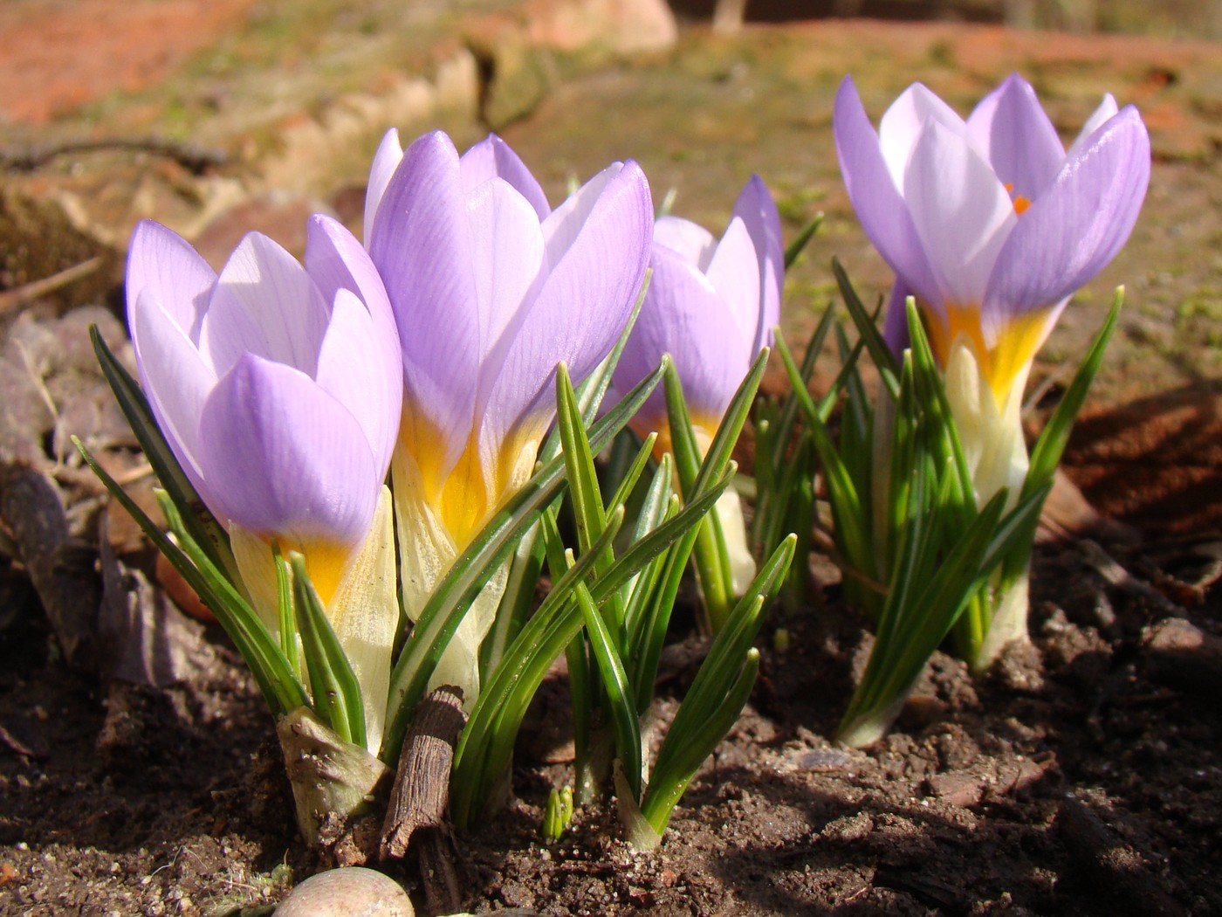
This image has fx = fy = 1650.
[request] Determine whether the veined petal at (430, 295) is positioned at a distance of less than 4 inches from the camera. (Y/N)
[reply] N.
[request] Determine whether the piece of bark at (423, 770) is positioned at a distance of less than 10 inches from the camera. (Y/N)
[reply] Y.
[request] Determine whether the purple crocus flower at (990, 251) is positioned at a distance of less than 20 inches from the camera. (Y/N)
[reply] Y.
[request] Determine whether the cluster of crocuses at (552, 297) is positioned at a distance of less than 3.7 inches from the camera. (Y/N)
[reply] N.
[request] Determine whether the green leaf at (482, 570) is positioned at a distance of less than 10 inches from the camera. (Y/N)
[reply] Y.
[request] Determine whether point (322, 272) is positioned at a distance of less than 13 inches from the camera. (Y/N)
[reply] Y.
